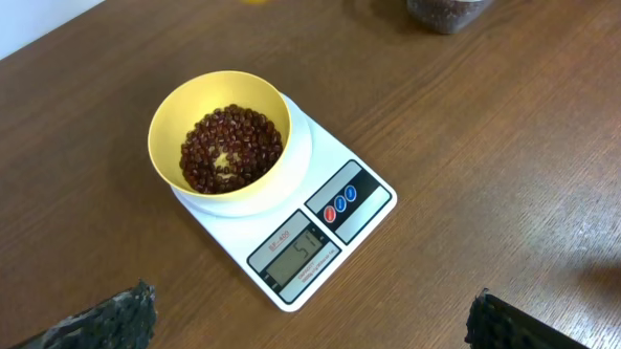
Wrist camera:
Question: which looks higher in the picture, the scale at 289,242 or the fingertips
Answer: the scale at 289,242

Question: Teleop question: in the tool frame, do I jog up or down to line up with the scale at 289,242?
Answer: down

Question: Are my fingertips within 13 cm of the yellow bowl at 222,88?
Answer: no

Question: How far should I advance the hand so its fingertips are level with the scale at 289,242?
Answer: 7.3 in

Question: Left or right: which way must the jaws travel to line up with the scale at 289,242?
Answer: left

